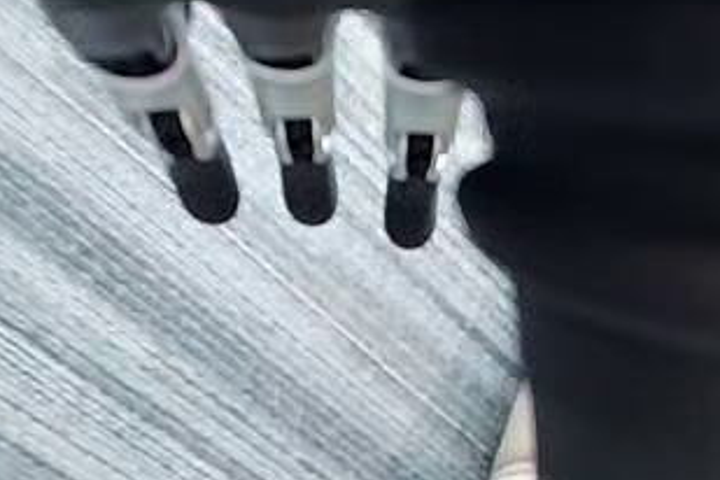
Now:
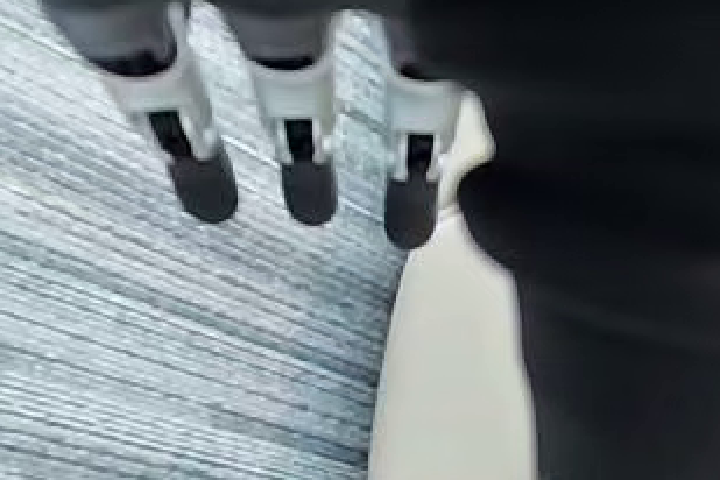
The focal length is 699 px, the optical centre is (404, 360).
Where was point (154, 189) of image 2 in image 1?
[266, 367]
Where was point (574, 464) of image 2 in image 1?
on the gripper
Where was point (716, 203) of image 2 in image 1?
on the gripper
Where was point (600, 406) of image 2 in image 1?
on the gripper
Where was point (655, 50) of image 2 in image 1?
on the gripper
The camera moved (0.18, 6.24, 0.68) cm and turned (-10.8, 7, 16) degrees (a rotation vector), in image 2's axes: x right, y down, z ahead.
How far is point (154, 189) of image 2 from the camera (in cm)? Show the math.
In image 1: (266, 367)
Lens distortion: small
With the camera's turn undone = (266, 367) rotated by (10.8, -7, -16) degrees = (162, 286)
Shift in y = 286 - 189 = 97 px
Pixels from centre = 286 - 360 = -74 px
Depth = (focal length * move down - pixels from centre * move ahead) / shift = (699 * 6.24 - (-74) * 0.68) / 97 = (4361.76 - (-50.32)) / 97 = 4412.08 / 97 = 45.5 cm
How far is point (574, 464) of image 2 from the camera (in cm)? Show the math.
In image 1: it moves with the camera, so can't triangulate
Depth by eye ~ 5.8 cm
